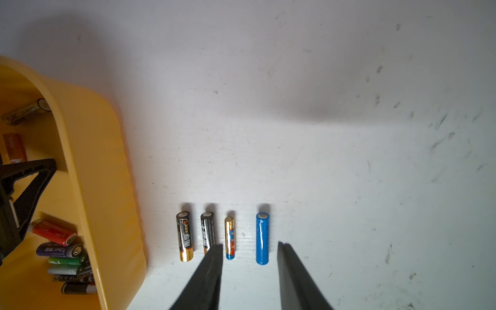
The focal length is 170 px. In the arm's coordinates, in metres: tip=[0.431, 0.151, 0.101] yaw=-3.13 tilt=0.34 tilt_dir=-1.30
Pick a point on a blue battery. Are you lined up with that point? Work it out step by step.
Blue battery: at (262, 216)
Where the gripper would land: (255, 194)
Gap right in the picture ≈ 0.008 m
Gap up in the picture ≈ -0.019 m
Picture right, in the arm's axes = (cos(yaw), sin(yaw)) = (cos(-3.13), sin(-3.13)) = (-1.000, -0.012)
Picture up, in the arm's axes = (-sin(yaw), cos(yaw)) = (0.012, -1.000)
Move = gap right × picture right + gap up × picture up = 0.008 × (-1.000, -0.012) + (-0.019) × (0.012, -1.000) = (-0.008, 0.019) m
Goal = tip + move = (0.431, 0.151) + (-0.008, 0.019) = (0.423, 0.170) m
Length of the move = √((-0.008)² + 0.019²) = 0.021 m
Lined up (within 0.02 m)? 0.021 ≥ 0.02, so no
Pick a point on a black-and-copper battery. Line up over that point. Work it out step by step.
Black-and-copper battery: at (183, 215)
Where the gripper would land: (255, 194)
Gap right in the picture ≈ -0.075 m
Gap up in the picture ≈ -0.021 m
Picture right, in the arm's axes = (cos(yaw), sin(yaw)) = (cos(-3.13), sin(-3.13)) = (-1.000, -0.012)
Picture up, in the arm's axes = (-sin(yaw), cos(yaw)) = (0.012, -1.000)
Move = gap right × picture right + gap up × picture up = -0.075 × (-1.000, -0.012) + (-0.021) × (0.012, -1.000) = (0.075, 0.022) m
Goal = tip + move = (0.431, 0.151) + (0.075, 0.022) = (0.506, 0.173) m
Length of the move = √(0.075² + 0.022²) = 0.078 m
Lined up to begin with (within 0.02 m)? 0.078 ≥ 0.02, so no
